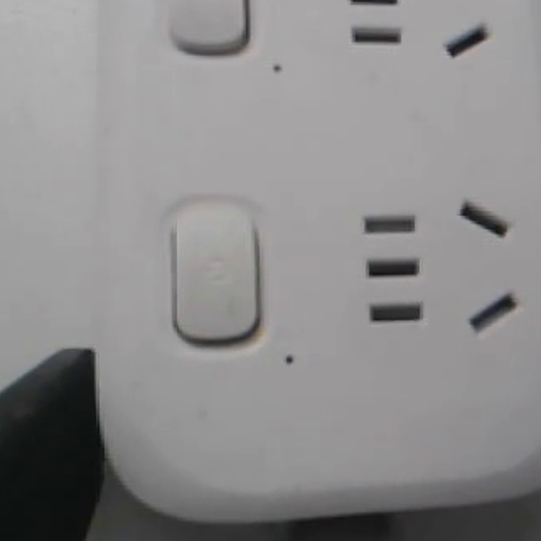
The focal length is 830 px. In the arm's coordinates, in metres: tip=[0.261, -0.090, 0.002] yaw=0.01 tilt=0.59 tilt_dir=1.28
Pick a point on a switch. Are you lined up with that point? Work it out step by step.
Switch: at (214, 241)
Going straight down, the gripper lands at: (355, 443)
Gap right in the image ~ -0.022 m
Gap up in the image ~ 0.028 m
Image right, in the arm's axes = (cos(yaw), sin(yaw)) = (cos(0.01), sin(0.01)) = (1.000, 0.010)
Image up, in the arm's axes = (-sin(yaw), cos(yaw)) = (-0.010, 1.000)
Move = gap right * image right + gap up * image up = -0.022 * (1.000, 0.010) + 0.028 * (-0.010, 1.000) = (-0.022, 0.028) m
Target = tip + move = (0.261, -0.090) + (-0.022, 0.028) = (0.239, -0.062) m
Length of the move = sqrt((-0.022)**2 + 0.028**2) = 0.036 m
Lined up (within 0.02 m)? 0.036 >= 0.02, so no
